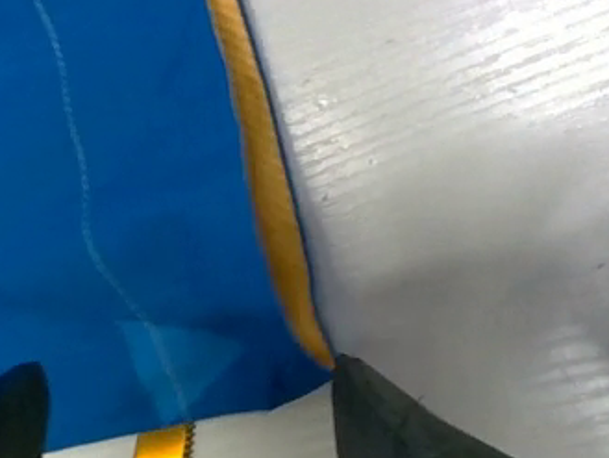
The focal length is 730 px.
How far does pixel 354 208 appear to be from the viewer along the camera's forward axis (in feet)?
0.562

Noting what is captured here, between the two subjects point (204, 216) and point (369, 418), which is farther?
point (204, 216)

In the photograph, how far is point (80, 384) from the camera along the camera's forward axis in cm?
19.0

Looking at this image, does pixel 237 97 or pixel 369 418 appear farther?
pixel 237 97

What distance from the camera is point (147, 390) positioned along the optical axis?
0.184 m

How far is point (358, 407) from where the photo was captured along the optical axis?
127mm

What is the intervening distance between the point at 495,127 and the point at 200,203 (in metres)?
0.066

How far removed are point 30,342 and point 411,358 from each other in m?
0.102

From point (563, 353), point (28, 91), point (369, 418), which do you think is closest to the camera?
point (369, 418)

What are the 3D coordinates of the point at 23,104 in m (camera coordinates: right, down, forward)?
(-0.073, -0.032, 0.185)

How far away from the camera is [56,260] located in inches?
7.11

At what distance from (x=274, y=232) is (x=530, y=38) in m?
0.067

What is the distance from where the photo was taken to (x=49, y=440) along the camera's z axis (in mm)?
196

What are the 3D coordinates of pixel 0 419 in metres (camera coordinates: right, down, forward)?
(-0.048, 0.030, 0.110)

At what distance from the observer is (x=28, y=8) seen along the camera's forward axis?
7.22 inches

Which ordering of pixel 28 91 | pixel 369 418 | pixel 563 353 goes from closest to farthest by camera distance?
pixel 369 418, pixel 563 353, pixel 28 91

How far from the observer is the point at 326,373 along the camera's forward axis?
0.171 meters

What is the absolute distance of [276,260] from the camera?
0.558 ft

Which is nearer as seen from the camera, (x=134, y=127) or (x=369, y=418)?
(x=369, y=418)

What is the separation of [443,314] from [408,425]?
66 mm

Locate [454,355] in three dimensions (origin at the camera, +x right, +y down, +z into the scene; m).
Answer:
(0.034, 0.029, 0.169)

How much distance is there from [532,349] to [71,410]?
0.389 ft
